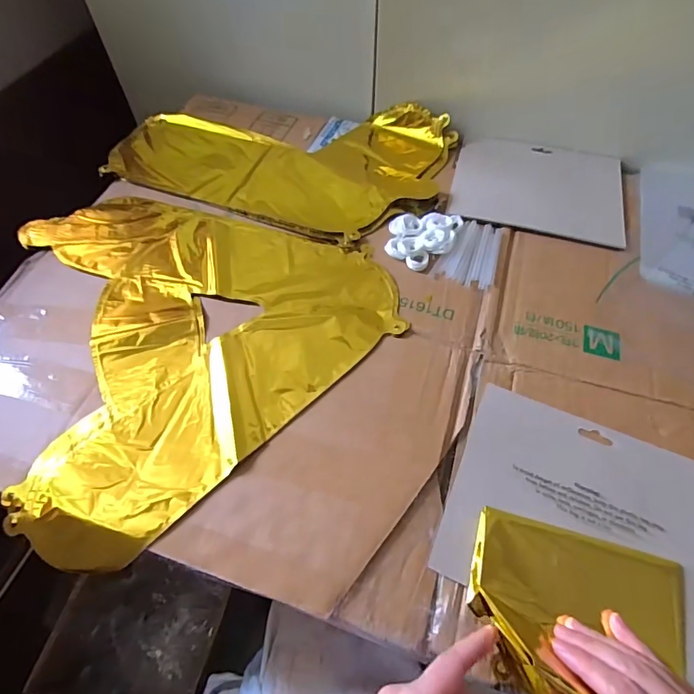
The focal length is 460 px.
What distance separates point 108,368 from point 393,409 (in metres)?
0.260

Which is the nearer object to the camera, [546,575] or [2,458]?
[546,575]

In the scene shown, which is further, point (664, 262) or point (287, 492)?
point (664, 262)

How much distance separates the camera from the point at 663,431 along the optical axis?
0.389m

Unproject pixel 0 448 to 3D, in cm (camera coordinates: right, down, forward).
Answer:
(-29.1, 8.5, 38.7)

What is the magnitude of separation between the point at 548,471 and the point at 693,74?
51.3 cm

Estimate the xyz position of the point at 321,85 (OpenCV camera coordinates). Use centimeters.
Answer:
(-5.7, -57.6, 101.3)

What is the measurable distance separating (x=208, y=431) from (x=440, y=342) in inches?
8.88

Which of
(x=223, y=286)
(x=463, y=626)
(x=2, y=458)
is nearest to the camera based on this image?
(x=463, y=626)

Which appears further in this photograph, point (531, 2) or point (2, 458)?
point (531, 2)

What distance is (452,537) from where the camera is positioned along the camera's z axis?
1.138 feet

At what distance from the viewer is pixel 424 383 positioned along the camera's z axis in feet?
1.366

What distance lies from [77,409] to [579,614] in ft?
1.405

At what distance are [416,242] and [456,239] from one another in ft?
0.142

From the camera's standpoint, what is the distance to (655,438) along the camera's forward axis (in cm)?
38.7

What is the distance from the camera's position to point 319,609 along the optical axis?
12.66 inches

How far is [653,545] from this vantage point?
0.341 m

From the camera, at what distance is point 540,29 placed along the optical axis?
23.58 inches

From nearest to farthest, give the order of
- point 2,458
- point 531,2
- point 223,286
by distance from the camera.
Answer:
point 2,458
point 223,286
point 531,2

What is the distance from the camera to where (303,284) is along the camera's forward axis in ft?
1.562

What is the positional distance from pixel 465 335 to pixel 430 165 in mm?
262

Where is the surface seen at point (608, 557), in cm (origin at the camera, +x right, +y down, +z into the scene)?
(19.0, 15.3, 33.6)

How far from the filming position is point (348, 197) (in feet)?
1.776
